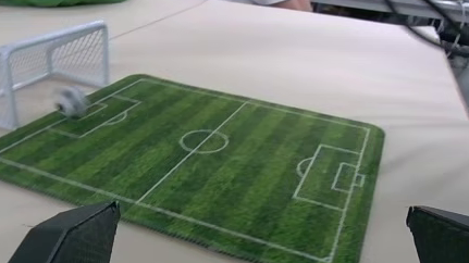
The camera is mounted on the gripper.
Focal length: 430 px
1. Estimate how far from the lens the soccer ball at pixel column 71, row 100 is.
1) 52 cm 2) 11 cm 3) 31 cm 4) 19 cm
3
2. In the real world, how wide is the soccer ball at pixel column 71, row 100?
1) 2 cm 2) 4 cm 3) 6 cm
1
